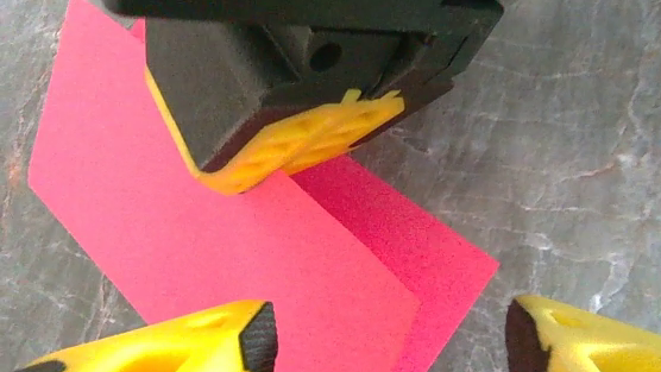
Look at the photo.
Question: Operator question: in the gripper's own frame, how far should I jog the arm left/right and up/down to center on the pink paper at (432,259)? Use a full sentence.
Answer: The sideways and vertical offset from the gripper's axis to the pink paper at (432,259) is 1.7 centimetres to the right and 2.6 centimetres down.

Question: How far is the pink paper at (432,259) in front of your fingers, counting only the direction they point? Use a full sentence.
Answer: To be level with the pink paper at (432,259), the gripper must still advance 5.1 centimetres.

